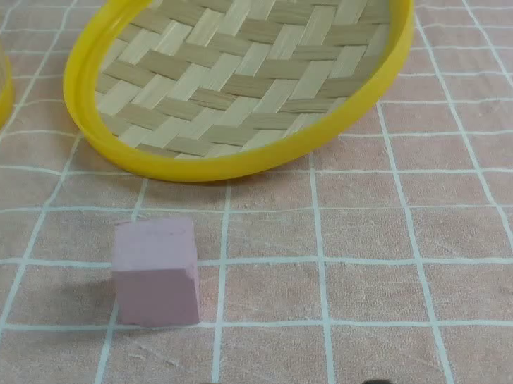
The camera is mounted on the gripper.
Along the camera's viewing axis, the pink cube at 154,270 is 26.3 cm out.
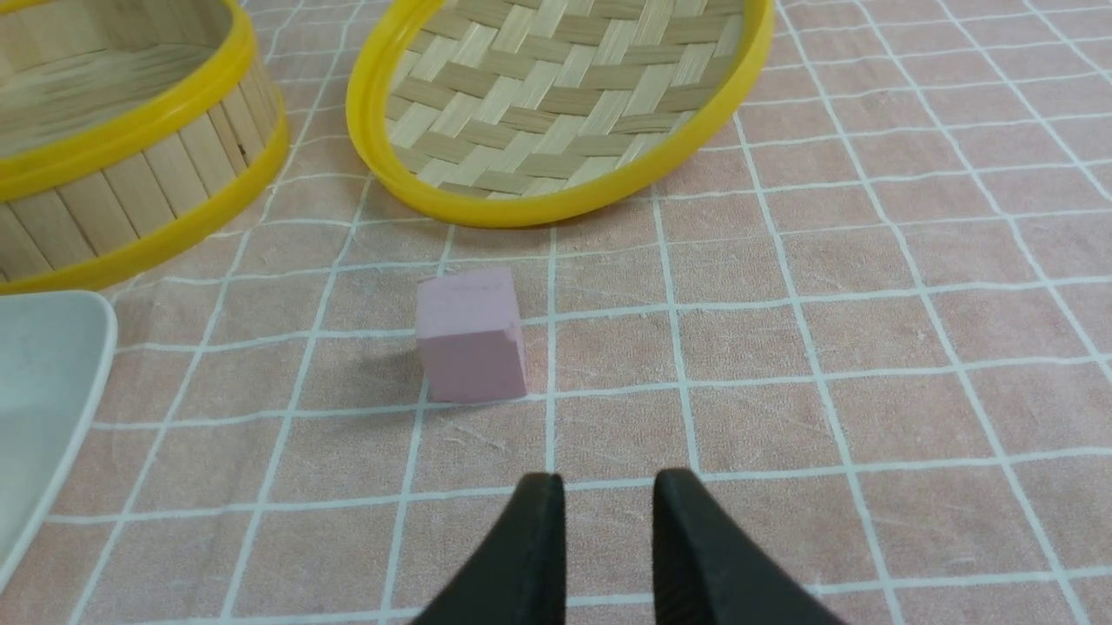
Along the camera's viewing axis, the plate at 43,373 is 30.9 cm out.
